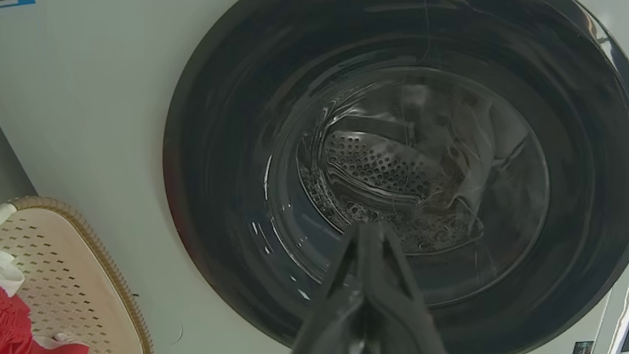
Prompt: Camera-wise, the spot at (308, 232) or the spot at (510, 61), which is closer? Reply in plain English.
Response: Comparing how far the spot at (308, 232) and the spot at (510, 61) are from the camera, the nearer is the spot at (510, 61).

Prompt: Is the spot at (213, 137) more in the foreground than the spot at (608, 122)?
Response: No.

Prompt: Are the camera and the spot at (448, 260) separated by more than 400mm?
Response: Yes.

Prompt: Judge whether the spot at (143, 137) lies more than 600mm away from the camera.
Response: No.

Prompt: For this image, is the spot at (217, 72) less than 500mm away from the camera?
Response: Yes.

